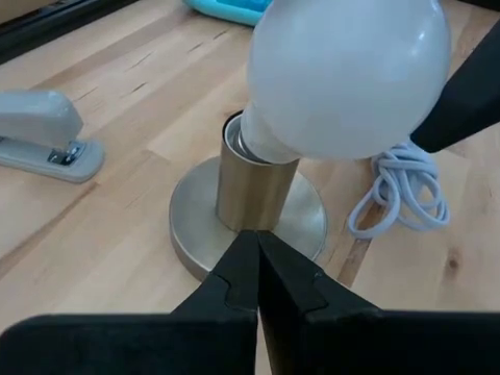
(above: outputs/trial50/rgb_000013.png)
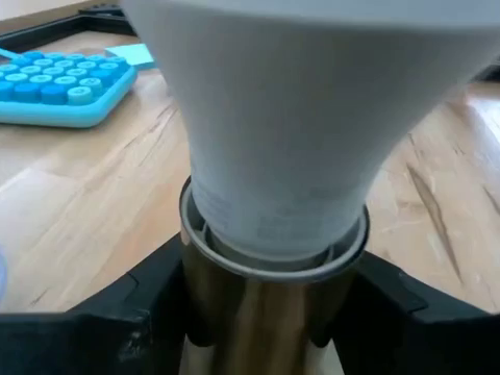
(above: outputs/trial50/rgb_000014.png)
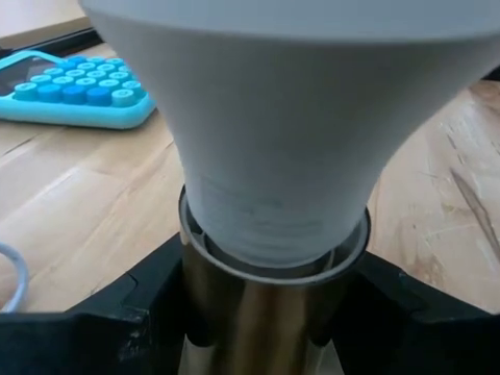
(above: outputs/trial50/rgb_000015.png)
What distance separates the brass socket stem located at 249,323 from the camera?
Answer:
The z-distance from the camera to the brass socket stem located at 249,323 is 7.4 cm.
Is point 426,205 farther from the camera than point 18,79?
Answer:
No.
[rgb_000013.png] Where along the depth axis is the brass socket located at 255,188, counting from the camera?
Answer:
The camera's distance to the brass socket located at 255,188 comes out to 15.7 cm.
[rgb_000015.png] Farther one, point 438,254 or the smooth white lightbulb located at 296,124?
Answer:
Ranking point 438,254 and the smooth white lightbulb located at 296,124 by depth, the farther comes out as point 438,254.
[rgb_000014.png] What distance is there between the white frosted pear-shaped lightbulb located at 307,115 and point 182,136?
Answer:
The estimated distance from point 182,136 to the white frosted pear-shaped lightbulb located at 307,115 is 20.7 cm.
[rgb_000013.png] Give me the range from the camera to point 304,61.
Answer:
Point 304,61 has a depth from the camera of 10.6 cm.
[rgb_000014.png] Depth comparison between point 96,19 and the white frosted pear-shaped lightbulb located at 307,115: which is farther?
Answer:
Between point 96,19 and the white frosted pear-shaped lightbulb located at 307,115, the object deeper in the scene is point 96,19.
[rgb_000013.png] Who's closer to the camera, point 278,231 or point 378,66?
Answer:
Out of point 278,231 and point 378,66, closest to the camera is point 378,66.
